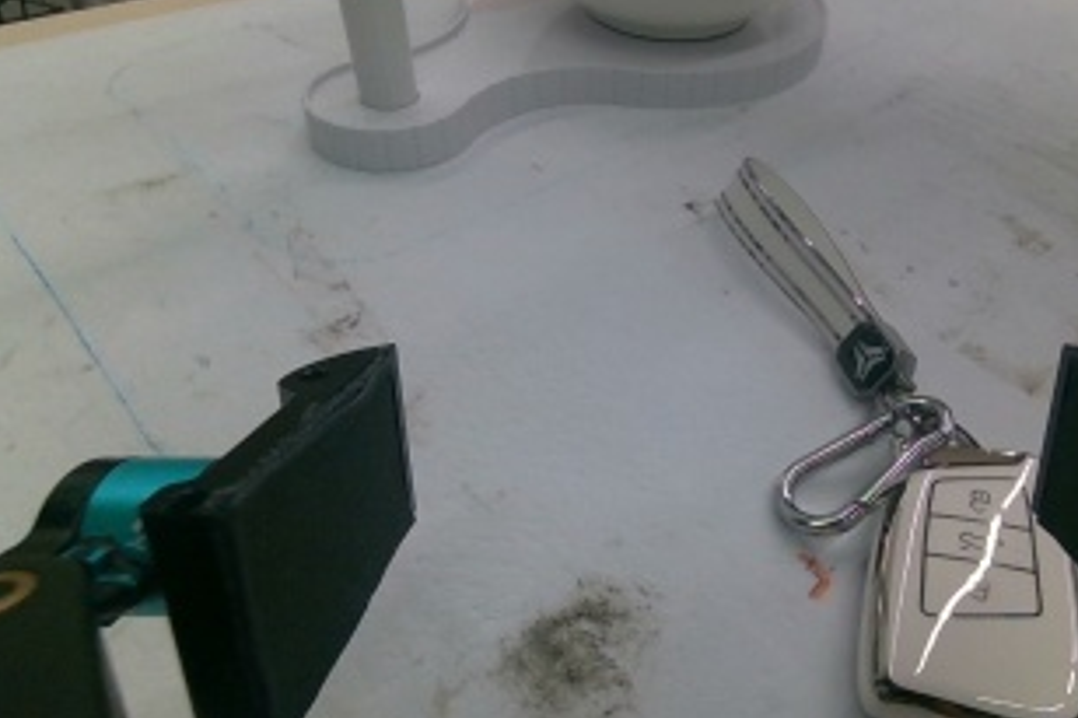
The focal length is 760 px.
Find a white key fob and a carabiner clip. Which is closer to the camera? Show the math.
White key fob: at (978, 681), depth ≈ 13.8 cm
Carabiner clip: at (915, 418), depth ≈ 17.9 cm
Compare the depths: 13.8 < 17.9
Closer to the camera: white key fob
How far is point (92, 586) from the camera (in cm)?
6.3
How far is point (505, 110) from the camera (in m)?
0.289
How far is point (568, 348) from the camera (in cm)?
21.0
